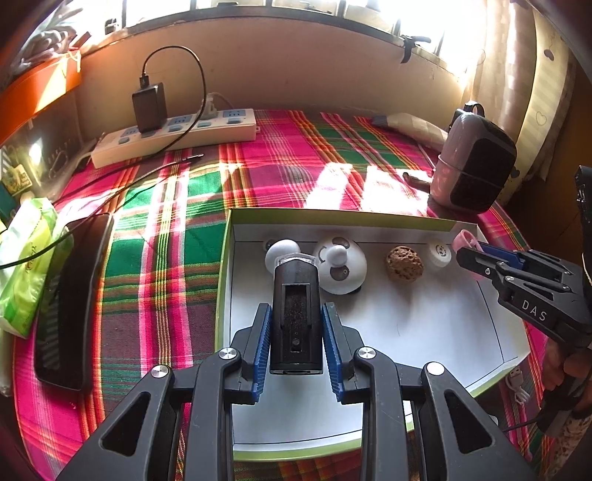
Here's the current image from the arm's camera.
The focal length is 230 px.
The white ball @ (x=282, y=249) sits 14.5 cm from the camera.
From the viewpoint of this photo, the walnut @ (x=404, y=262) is 15.2 cm away.
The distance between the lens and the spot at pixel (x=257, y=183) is 22.1 cm.
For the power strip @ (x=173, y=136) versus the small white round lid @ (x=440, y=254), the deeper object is the power strip.
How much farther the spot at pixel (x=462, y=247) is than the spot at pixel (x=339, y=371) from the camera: 8.7 cm.
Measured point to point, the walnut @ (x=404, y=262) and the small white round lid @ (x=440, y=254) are 5.1 cm apart.
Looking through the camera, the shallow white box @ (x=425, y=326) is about 14.9 cm away.
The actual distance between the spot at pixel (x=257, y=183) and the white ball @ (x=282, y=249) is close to 10.6 cm.
